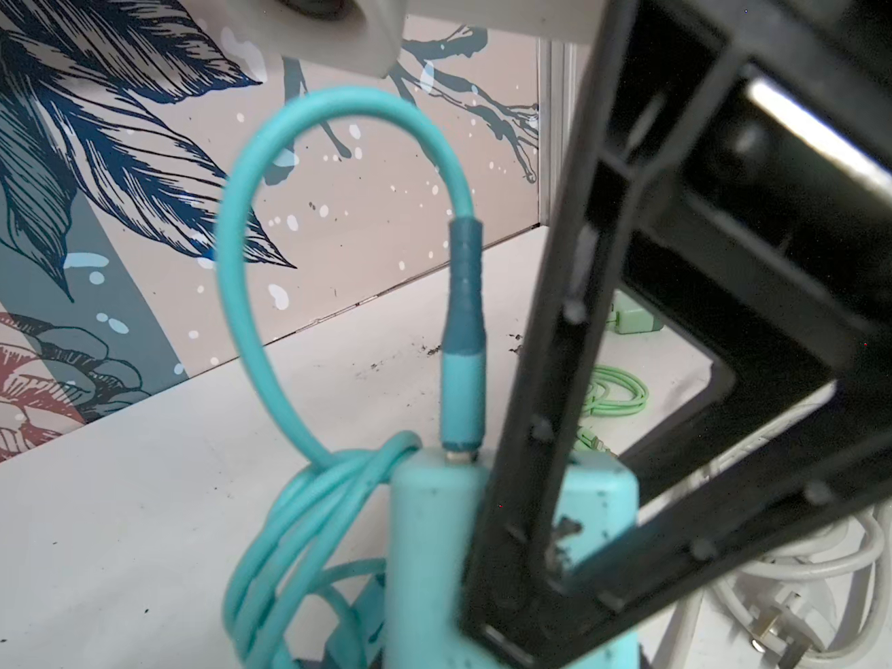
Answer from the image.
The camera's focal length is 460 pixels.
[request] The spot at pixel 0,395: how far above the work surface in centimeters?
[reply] 2.7 centimeters
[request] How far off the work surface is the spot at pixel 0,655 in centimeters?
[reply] 0.0 centimeters
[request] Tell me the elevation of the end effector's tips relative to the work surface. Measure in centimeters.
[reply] 13.4 centimeters
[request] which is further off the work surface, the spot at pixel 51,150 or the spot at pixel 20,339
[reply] The spot at pixel 51,150
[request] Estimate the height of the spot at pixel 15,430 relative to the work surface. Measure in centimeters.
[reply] 0.0 centimeters
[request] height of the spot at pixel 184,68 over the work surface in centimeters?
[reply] 21.9 centimeters
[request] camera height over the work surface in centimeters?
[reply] 23.2 centimeters
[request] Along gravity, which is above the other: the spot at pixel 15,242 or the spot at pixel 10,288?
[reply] The spot at pixel 15,242
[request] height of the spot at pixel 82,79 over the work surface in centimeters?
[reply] 21.8 centimeters
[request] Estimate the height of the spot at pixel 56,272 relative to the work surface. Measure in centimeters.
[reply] 9.8 centimeters
